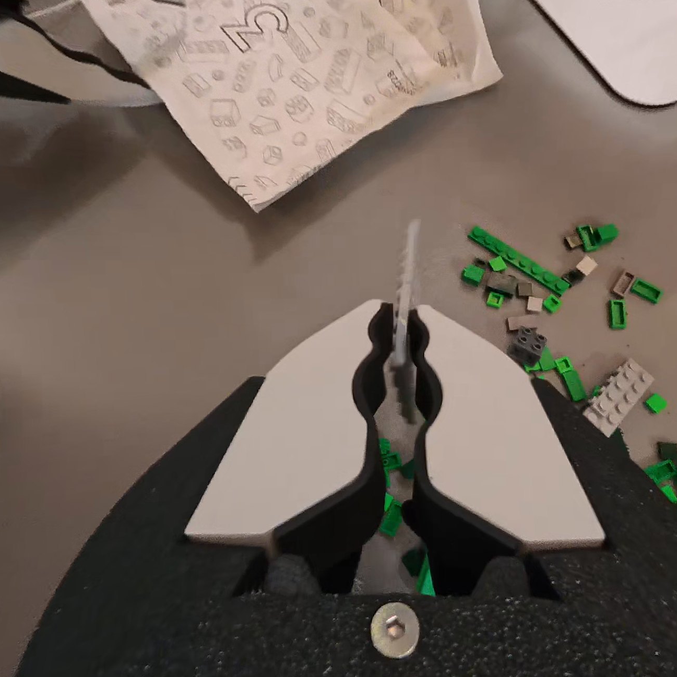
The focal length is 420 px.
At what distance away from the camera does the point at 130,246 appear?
285 millimetres

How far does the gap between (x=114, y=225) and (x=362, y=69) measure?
18.5 centimetres

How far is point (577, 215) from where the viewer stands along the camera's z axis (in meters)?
0.231

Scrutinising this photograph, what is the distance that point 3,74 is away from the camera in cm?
24.3

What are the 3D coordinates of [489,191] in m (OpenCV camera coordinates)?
(0.094, -0.091, 0.246)

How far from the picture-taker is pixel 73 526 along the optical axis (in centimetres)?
24.7

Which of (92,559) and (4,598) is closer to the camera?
(92,559)

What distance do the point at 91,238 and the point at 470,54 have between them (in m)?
0.268

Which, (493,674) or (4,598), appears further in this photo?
(4,598)

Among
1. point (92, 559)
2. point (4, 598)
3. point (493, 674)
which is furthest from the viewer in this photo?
point (4, 598)

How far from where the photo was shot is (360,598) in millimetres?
52

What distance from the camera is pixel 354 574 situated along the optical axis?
21.0cm

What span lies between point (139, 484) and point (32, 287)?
0.883ft

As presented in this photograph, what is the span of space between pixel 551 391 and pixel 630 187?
0.718 feet

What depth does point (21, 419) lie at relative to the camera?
269 millimetres

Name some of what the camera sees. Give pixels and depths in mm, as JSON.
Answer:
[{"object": "grey table", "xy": [116, 272], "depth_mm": 282}, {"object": "thin pale paper strip", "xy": [408, 267], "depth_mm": 207}, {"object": "grey plate", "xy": [617, 397], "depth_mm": 193}]

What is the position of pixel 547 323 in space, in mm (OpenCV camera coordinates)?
(118, -9, 219)

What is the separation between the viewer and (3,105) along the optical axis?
335 millimetres
